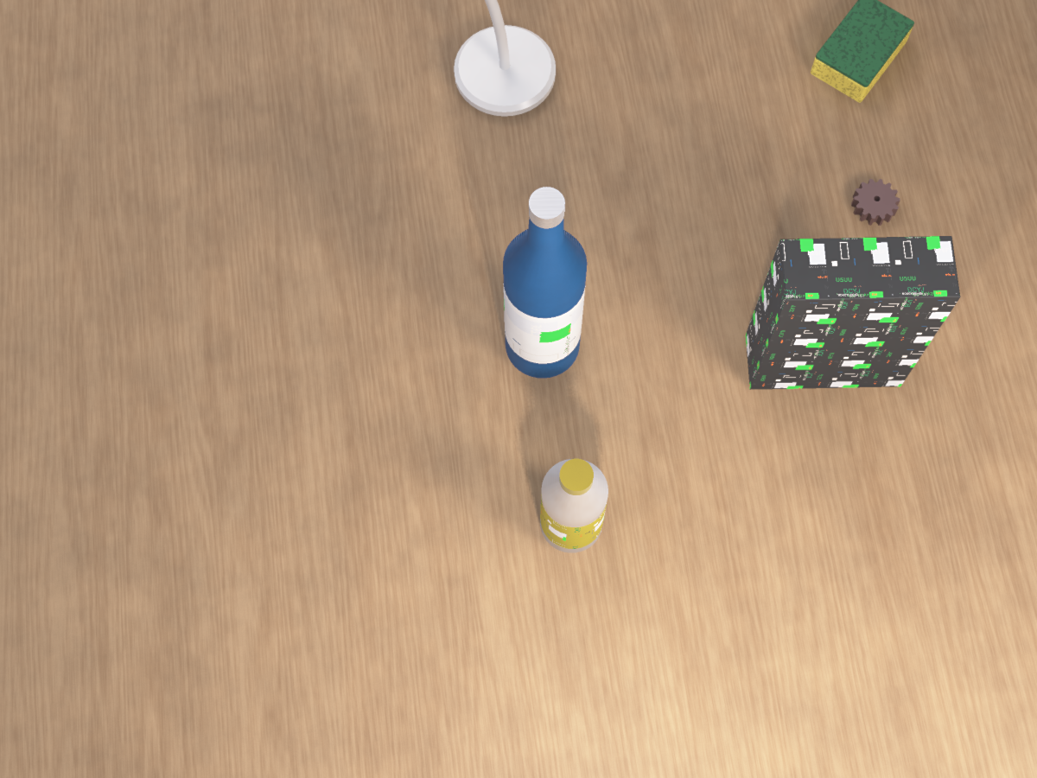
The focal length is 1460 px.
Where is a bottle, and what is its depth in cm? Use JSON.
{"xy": [543, 290], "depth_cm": 129.7}
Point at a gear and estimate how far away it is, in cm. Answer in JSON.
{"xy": [875, 201], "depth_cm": 153.4}
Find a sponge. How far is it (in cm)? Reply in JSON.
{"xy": [862, 47], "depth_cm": 157.6}
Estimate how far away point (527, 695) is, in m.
1.366
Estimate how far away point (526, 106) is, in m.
1.578
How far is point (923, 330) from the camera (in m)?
1.341
